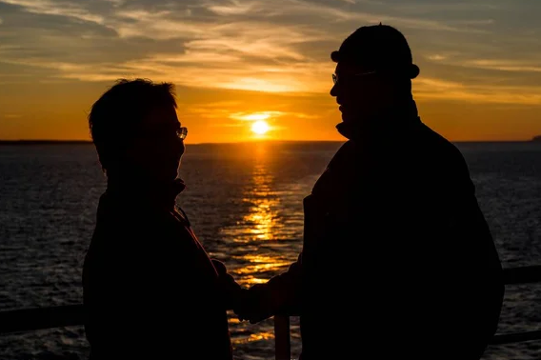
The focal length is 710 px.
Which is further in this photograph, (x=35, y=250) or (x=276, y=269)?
(x=35, y=250)

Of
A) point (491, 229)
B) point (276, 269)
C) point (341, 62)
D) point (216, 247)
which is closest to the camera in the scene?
point (341, 62)

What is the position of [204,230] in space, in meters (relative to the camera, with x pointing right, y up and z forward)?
(-4.44, -3.41, 47.81)

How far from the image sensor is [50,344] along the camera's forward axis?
21.9 metres

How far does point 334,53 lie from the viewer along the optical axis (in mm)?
2509

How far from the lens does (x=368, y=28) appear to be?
7.94ft

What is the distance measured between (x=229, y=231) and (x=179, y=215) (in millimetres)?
46262

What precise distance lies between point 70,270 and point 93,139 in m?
31.8

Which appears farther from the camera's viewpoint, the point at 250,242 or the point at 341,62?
the point at 250,242

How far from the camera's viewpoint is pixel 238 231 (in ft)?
160

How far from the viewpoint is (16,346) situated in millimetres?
22207

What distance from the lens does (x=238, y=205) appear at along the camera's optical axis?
238 feet

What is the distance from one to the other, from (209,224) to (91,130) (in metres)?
50.2

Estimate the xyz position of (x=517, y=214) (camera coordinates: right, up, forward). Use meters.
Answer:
(19.88, -2.80, 57.50)

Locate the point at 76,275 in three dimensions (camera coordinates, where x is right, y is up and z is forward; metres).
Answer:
(-8.63, -4.26, 31.72)

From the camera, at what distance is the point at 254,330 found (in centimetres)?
2208

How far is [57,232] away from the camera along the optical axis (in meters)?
49.2

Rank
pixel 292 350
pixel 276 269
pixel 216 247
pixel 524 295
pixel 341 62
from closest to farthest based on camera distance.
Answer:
1. pixel 341 62
2. pixel 292 350
3. pixel 524 295
4. pixel 276 269
5. pixel 216 247

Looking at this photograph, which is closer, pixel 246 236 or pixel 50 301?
pixel 50 301

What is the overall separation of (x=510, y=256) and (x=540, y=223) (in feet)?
57.0

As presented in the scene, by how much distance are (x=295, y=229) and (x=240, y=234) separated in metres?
5.06

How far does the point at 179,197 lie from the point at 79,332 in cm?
5612

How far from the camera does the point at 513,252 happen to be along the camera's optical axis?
36938 mm
